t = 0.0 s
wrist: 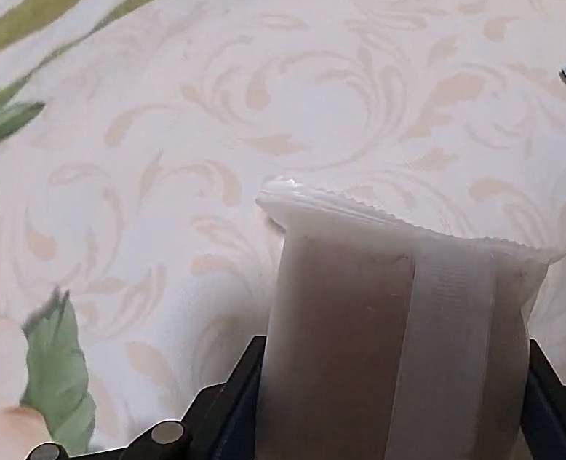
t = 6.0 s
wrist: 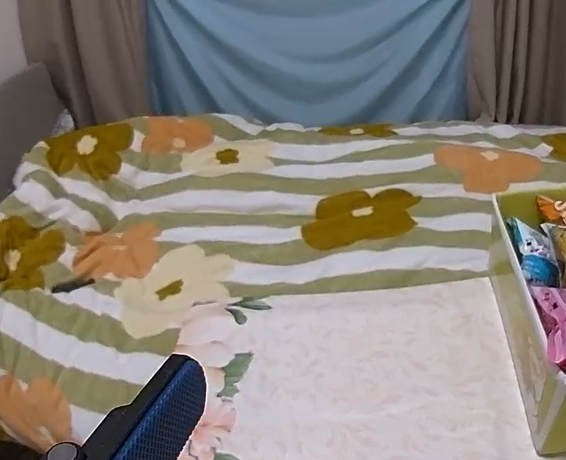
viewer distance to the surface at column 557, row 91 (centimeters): 142
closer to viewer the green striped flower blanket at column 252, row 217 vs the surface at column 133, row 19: green striped flower blanket at column 252, row 217
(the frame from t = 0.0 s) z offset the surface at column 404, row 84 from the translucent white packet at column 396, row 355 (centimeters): 7
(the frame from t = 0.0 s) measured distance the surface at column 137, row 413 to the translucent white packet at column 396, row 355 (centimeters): 9
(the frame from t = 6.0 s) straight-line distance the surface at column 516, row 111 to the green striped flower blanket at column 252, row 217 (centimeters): 105
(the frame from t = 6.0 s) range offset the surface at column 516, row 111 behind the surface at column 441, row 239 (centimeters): 47
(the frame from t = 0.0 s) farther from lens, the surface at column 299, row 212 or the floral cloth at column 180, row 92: floral cloth at column 180, row 92
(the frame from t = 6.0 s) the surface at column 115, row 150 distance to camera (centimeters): 132
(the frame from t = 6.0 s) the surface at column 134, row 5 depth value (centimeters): 140
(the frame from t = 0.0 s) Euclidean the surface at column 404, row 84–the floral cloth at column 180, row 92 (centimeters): 9
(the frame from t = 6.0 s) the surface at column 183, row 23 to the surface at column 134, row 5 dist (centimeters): 21
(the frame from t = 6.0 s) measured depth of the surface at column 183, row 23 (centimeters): 154
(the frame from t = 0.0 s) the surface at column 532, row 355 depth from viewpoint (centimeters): 9
